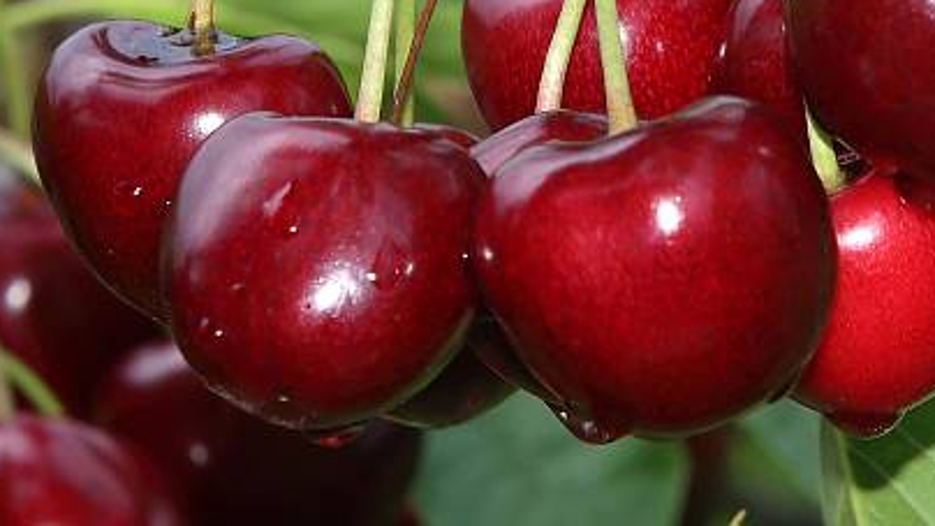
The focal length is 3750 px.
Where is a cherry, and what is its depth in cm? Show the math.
Position in the image: (660, 269)
Opposite edges: (494, 307), (827, 228)
Apparent size = sqrt((827 - 494)^2 + (307 - 228)^2) = 342 px
True size: about 2.2 cm
Distance from the camera = focal length * true size / apparent size = 3750 * 2.2 / 342 = 24.1 cm
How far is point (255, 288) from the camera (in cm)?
24.6
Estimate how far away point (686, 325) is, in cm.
24.2
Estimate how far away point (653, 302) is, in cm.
24.1
